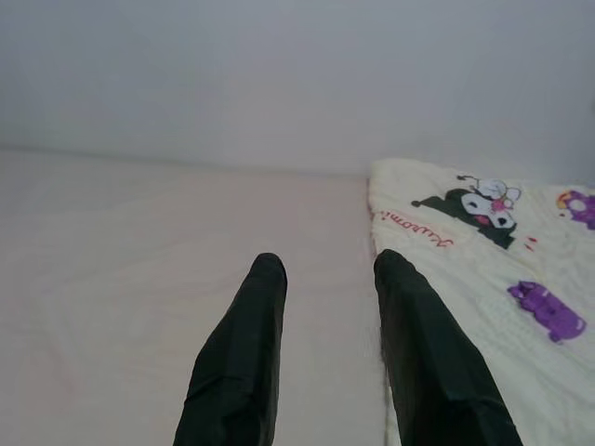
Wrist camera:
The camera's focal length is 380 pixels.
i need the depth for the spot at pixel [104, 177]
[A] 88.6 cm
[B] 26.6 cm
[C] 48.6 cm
[A]
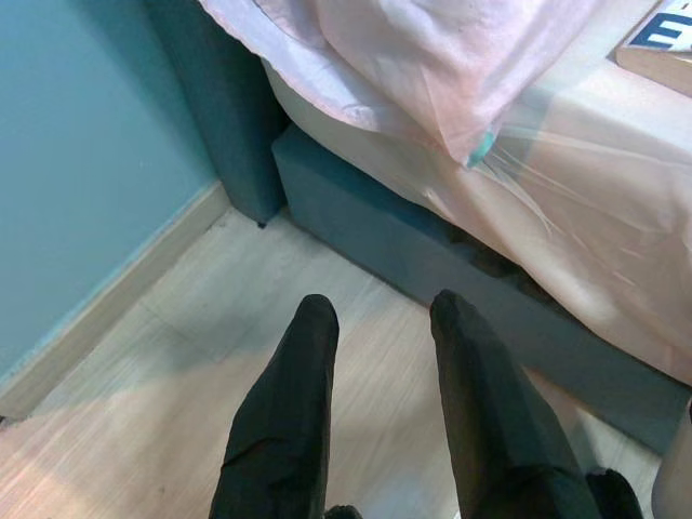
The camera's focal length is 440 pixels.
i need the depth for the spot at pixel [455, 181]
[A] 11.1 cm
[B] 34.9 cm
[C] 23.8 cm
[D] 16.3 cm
[B]
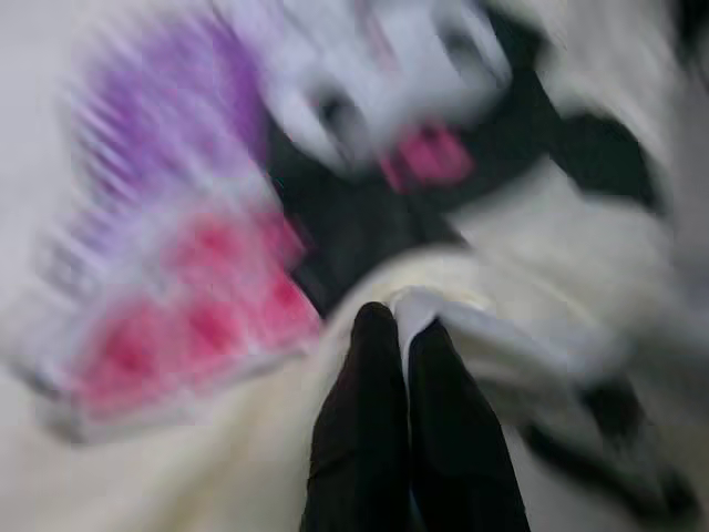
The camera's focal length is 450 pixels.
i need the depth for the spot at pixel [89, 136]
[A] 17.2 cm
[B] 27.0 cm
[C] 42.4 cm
[A]
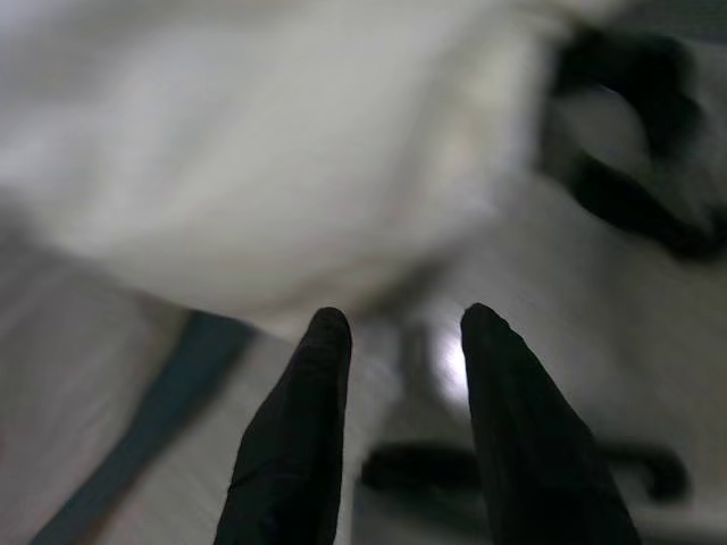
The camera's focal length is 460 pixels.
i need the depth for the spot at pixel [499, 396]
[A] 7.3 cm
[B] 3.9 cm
[A]
